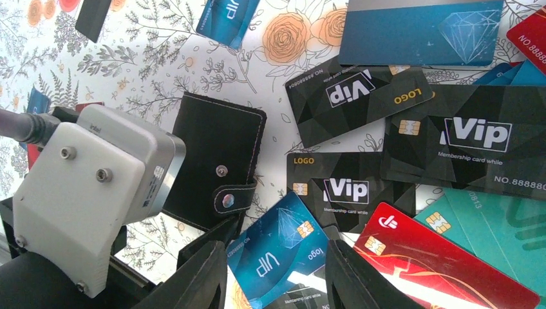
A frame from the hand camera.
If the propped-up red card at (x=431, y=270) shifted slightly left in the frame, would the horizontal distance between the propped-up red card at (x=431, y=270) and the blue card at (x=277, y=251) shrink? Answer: yes
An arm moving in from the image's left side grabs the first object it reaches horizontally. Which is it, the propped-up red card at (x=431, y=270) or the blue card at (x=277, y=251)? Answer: the blue card
